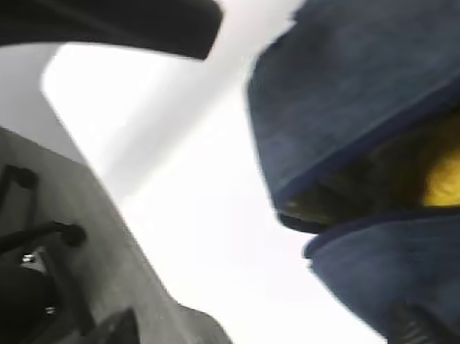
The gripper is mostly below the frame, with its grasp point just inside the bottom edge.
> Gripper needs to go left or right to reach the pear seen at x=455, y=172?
Right.
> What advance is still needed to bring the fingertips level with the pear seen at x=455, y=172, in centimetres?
Approximately 16.0 centimetres.
